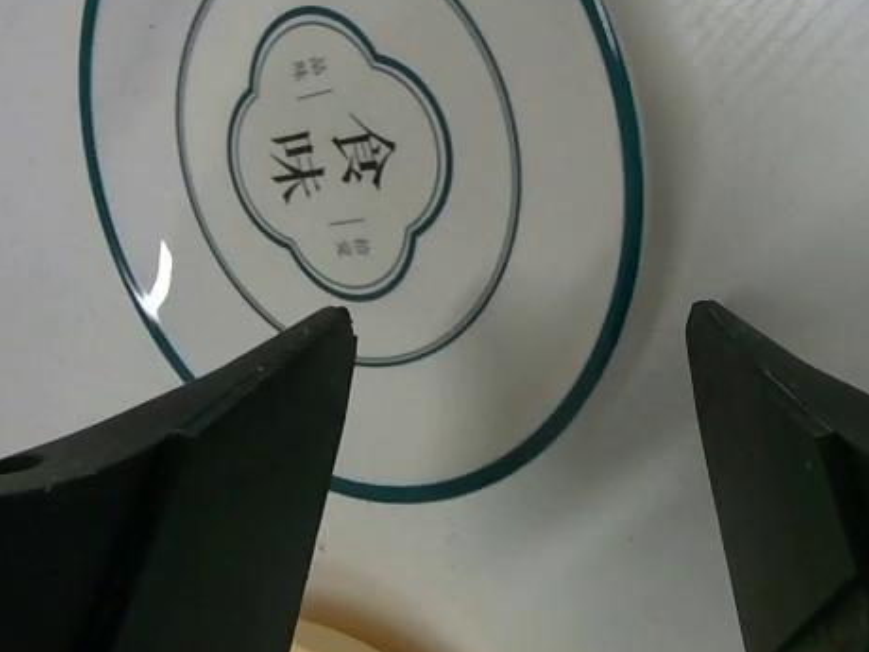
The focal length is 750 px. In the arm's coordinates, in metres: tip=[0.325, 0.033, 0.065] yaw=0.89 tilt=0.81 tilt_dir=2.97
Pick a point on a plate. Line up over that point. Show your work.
Plate: pixel (356, 85)
Going straight down, the gripper lands at: (601, 272)
Offset right in the picture ≈ -0.071 m
Offset up in the picture ≈ 0.046 m
Picture right, in the arm's axes = (cos(yaw), sin(yaw)) = (cos(0.89), sin(0.89)) = (0.629, 0.777)
Picture up, in the arm's axes = (-sin(yaw), cos(yaw)) = (-0.777, 0.629)
Move = offset right · picture right + offset up · picture up = -0.071 · (0.629, 0.777) + 0.046 · (-0.777, 0.629) = (-0.080, -0.026) m
Goal = tip + move = (0.325, 0.033) + (-0.080, -0.026) = (0.245, 0.007) m
Length of the move = √((-0.080)² + (-0.026)²) = 0.084 m
Already lined up (within 0.02 m)? 0.084 ≥ 0.02, so no
